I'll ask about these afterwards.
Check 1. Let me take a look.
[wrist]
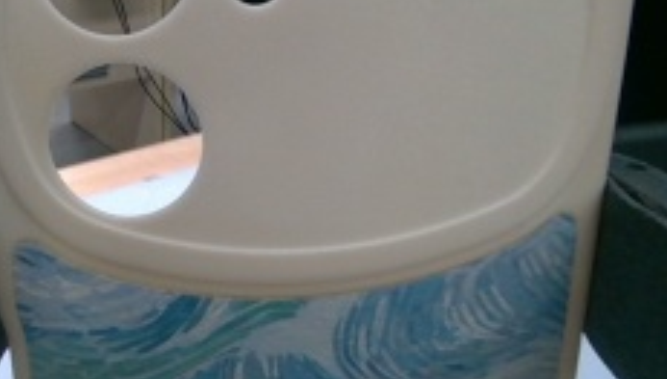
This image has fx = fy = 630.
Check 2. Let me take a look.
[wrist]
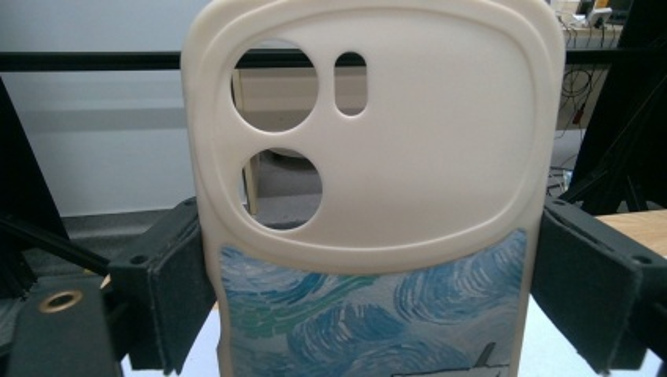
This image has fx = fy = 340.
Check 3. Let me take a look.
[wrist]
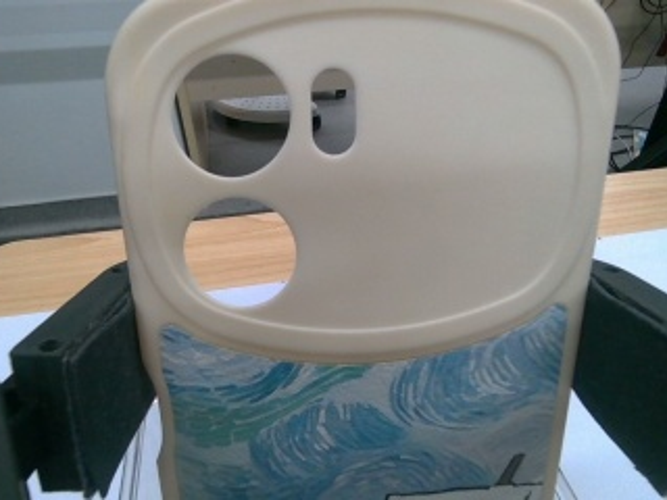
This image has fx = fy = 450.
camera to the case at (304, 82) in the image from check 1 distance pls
7.2 cm.
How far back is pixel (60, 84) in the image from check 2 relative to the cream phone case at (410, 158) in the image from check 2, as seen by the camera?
99.4 cm.
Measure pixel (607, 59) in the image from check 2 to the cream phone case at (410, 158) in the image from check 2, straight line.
133.7 cm.
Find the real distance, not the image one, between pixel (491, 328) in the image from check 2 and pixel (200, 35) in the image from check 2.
9.2 cm.
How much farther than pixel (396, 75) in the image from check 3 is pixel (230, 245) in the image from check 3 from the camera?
24.1 cm.
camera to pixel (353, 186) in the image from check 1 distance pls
7.7 cm.
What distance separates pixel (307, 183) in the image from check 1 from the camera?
7.6 cm.
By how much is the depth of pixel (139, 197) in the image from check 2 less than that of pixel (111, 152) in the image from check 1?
65.9 cm.
